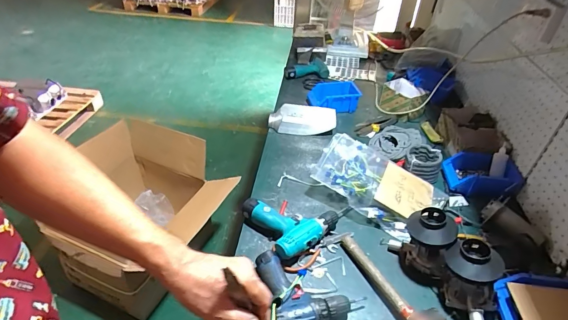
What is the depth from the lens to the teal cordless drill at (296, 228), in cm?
87.4
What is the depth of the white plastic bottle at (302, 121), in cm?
120.7
